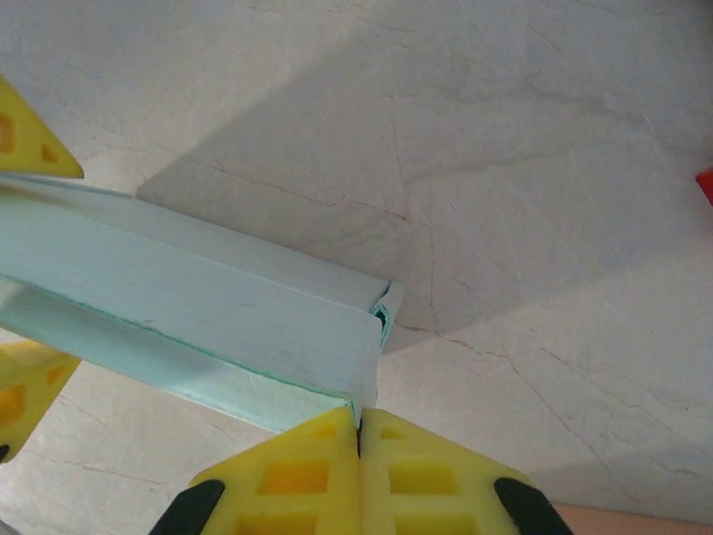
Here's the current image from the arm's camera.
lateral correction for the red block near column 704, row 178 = right
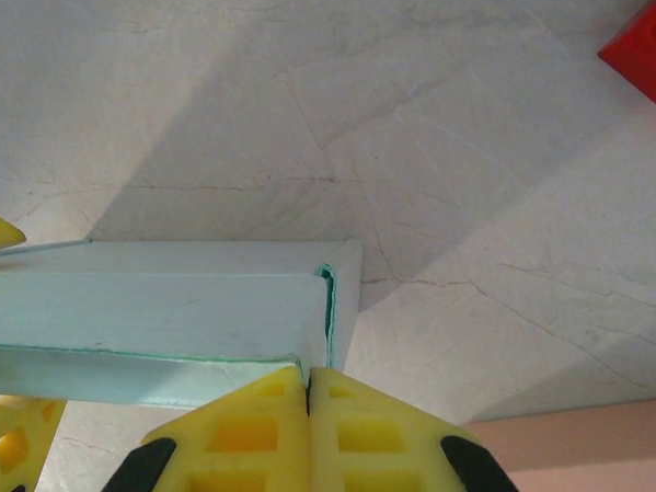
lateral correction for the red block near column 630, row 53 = right
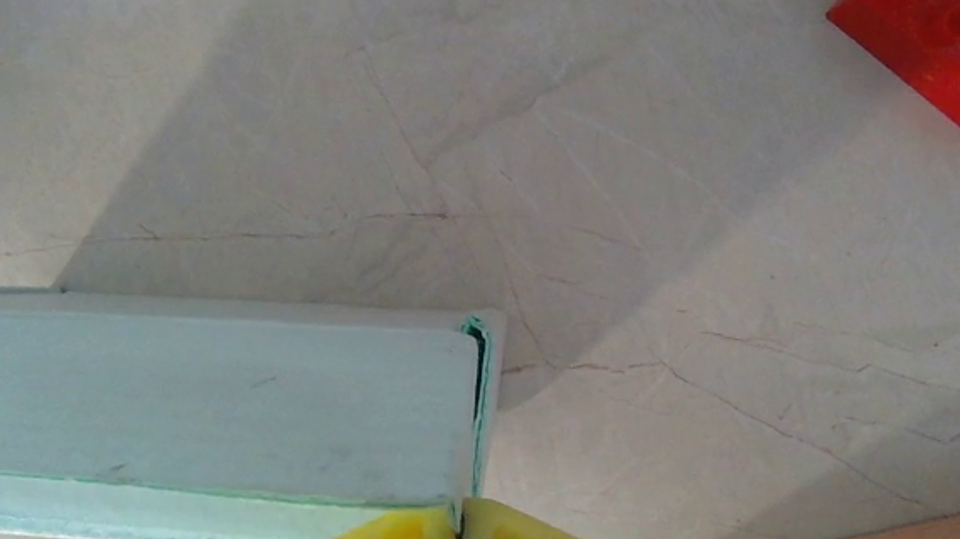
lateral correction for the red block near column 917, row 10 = right
